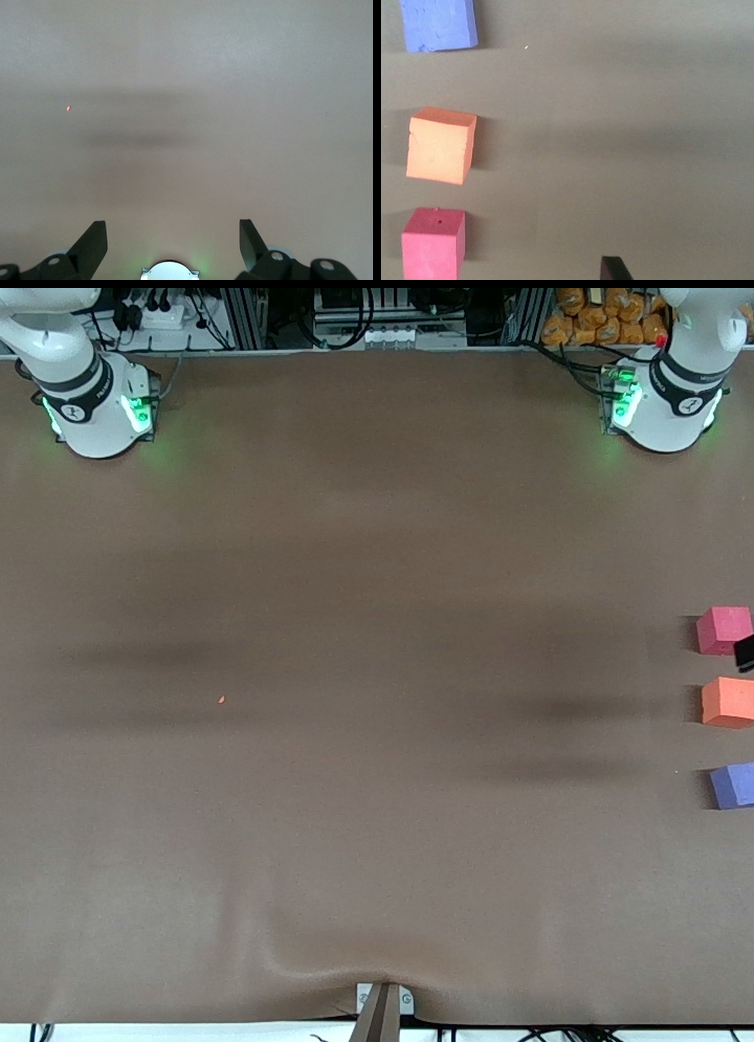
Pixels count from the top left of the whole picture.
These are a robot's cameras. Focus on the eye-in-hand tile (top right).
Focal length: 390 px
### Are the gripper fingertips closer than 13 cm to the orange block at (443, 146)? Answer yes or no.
No

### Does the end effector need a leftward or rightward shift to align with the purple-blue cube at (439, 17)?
Hmm, left.

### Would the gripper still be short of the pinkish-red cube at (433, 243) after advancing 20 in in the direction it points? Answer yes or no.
No

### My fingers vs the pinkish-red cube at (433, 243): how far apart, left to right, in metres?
Close to 0.073 m to the left.

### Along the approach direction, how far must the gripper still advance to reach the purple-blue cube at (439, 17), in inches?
Roughly 8.2 in ahead of the tips.

